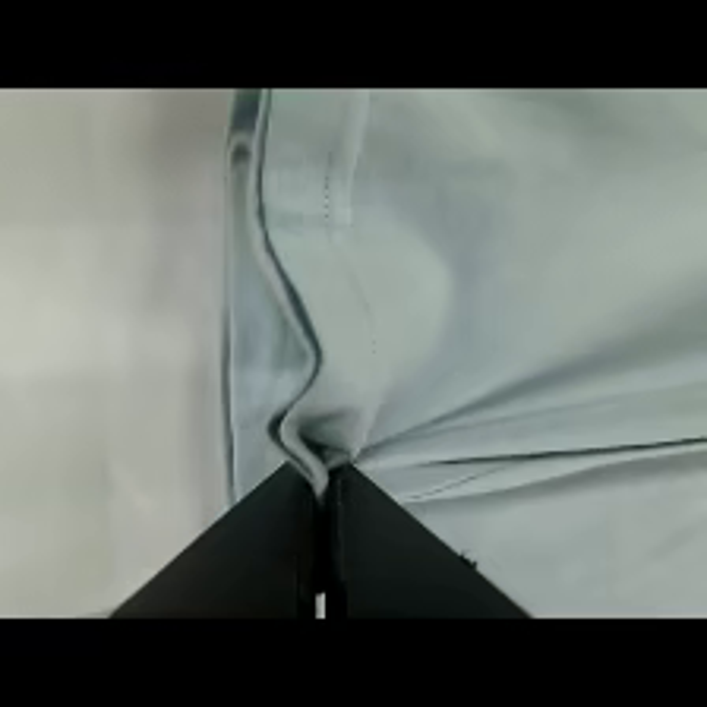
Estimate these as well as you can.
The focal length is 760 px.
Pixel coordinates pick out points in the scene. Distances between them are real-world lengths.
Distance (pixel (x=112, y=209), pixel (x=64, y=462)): 7 centimeters
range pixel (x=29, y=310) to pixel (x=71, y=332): 1 centimeter
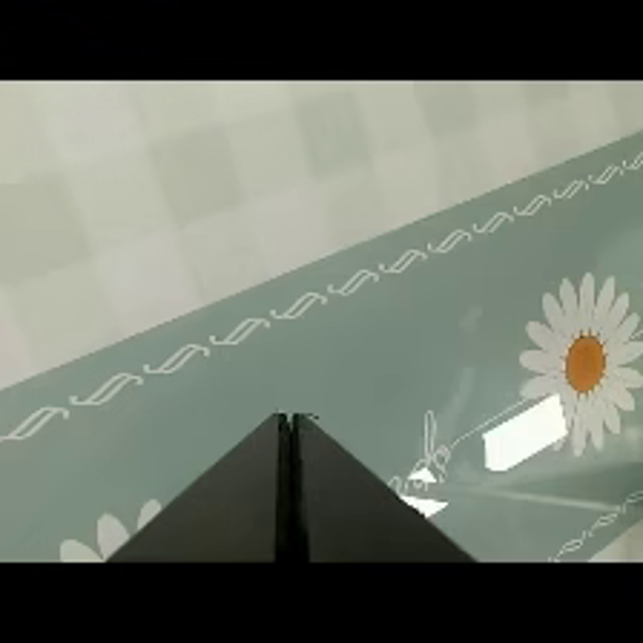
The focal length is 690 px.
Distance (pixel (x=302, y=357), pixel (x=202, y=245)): 8 centimeters
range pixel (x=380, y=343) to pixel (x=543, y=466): 15 centimeters
